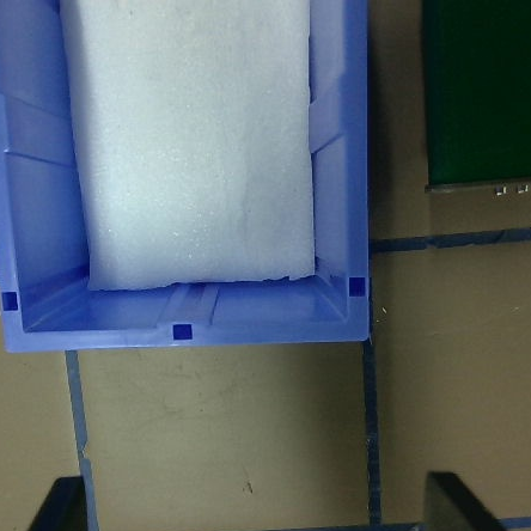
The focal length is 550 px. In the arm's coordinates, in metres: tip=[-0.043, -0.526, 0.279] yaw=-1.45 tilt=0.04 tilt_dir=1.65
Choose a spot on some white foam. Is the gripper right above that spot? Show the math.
White foam: at (189, 89)
Going straight down, the gripper lands at: (241, 321)
Error right in the image ≈ -0.033 m
Error up in the image ≈ 0.171 m
Image right, in the arm's axes = (cos(yaw), sin(yaw)) = (cos(-1.45), sin(-1.45)) = (0.121, -0.993)
Image up, in the arm's axes = (-sin(yaw), cos(yaw)) = (0.993, 0.121)
Move = error right * image right + error up * image up = -0.033 * (0.121, -0.993) + 0.171 * (0.993, 0.121) = (0.166, 0.053) m
Goal = tip + move = (-0.043, -0.526) + (0.166, 0.053) = (0.123, -0.473) m
Distance to move = sqrt(0.166^2 + 0.053^2) = 0.174 m
Lined up (within 0.02 m)? 0.174 >= 0.02, so no
